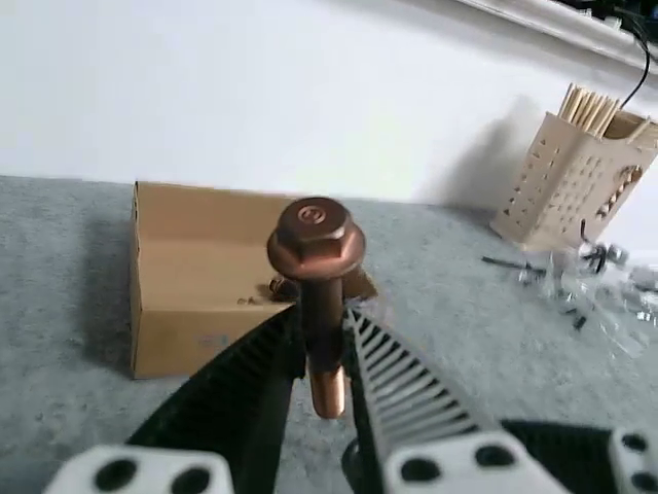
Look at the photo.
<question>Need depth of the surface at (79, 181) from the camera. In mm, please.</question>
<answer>413</answer>
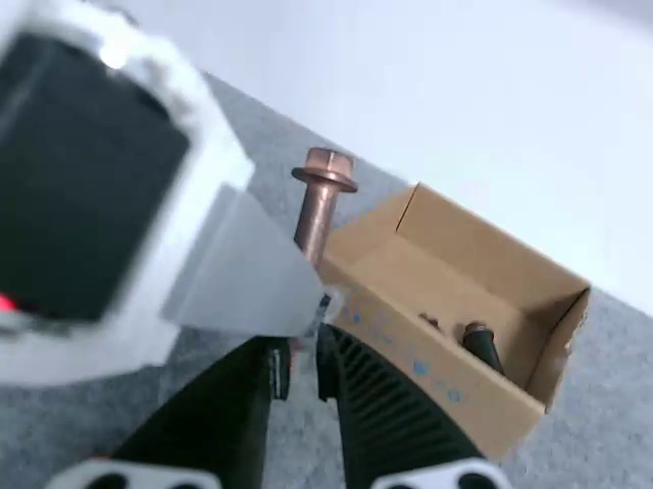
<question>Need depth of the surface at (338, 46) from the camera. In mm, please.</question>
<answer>467</answer>
